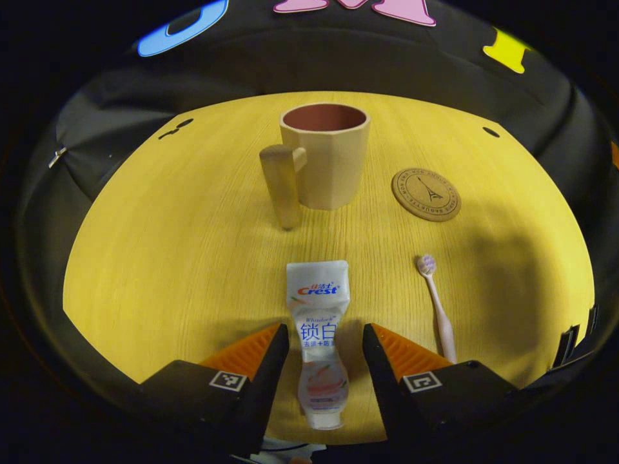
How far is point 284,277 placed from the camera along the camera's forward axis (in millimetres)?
185

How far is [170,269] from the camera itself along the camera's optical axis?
197 mm

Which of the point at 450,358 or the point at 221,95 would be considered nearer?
the point at 450,358

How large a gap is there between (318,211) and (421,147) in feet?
0.733

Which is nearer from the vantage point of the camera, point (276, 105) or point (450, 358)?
point (450, 358)

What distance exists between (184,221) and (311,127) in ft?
0.650

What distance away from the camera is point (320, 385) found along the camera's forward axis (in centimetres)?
10.7

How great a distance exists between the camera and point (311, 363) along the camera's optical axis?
122mm

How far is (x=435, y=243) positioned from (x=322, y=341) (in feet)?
0.522

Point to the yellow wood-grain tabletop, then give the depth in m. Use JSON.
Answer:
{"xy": [173, 258], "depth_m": 0.205}

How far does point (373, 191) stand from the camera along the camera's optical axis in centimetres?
23.2

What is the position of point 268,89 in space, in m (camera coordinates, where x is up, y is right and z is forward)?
(0.456, -0.126, 0.447)

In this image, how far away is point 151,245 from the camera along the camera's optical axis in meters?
0.217

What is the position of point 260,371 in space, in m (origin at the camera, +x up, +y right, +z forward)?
(-0.081, -0.027, 0.082)

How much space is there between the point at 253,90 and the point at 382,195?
535mm

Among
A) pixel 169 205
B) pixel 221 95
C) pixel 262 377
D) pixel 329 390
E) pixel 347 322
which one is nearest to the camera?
pixel 262 377

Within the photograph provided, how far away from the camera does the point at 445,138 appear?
0.297m

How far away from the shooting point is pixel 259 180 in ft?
0.837

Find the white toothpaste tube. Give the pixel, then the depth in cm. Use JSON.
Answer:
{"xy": [318, 335], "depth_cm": 13.6}
